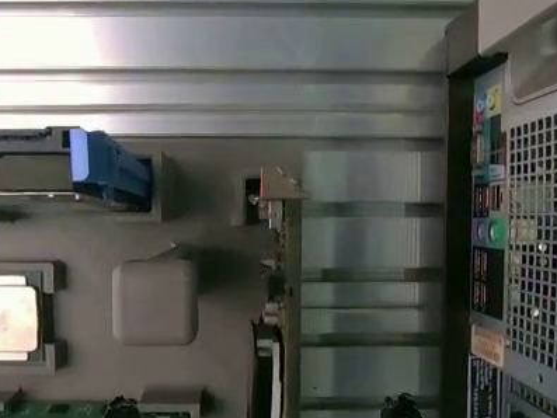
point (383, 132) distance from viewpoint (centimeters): 34.1
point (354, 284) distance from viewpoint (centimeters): 33.8
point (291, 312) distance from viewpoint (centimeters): 26.6
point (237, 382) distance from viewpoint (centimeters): 32.6
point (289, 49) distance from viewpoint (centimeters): 33.7
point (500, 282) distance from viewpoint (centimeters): 29.4
